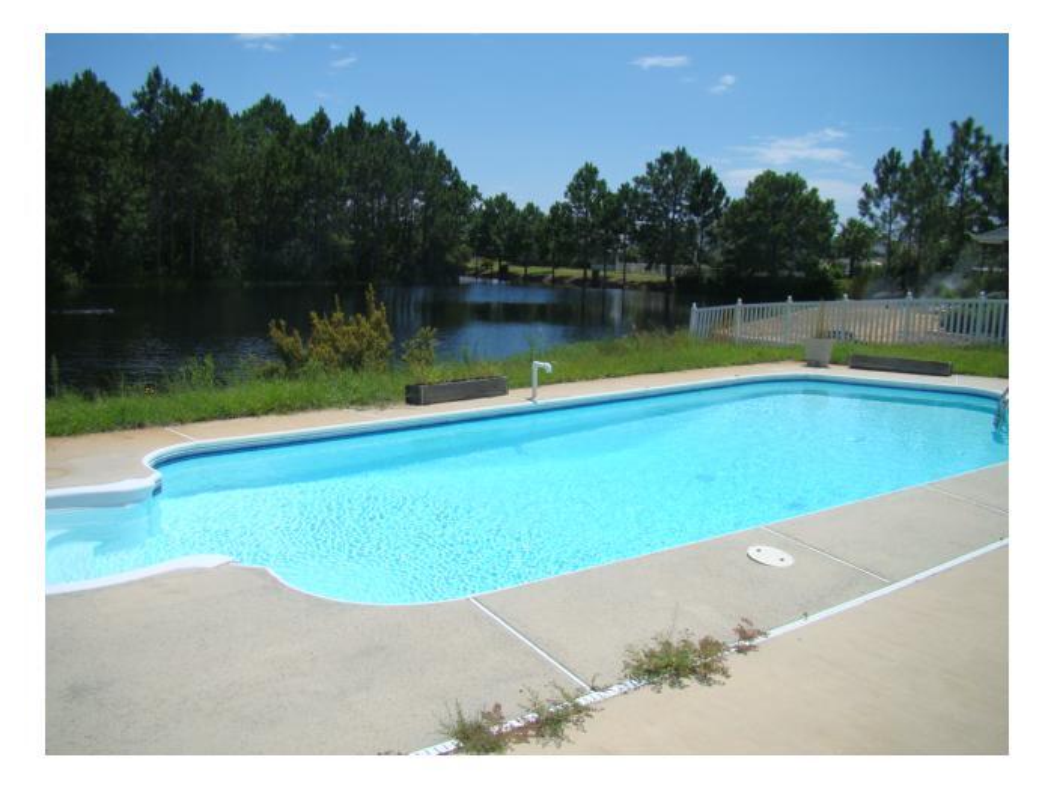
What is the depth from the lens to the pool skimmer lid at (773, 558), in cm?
478.1
